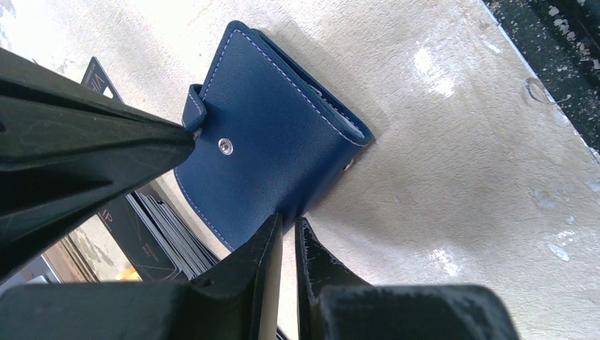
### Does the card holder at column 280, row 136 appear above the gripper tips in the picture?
yes

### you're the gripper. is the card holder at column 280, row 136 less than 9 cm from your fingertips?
yes

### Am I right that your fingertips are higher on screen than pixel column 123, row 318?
yes

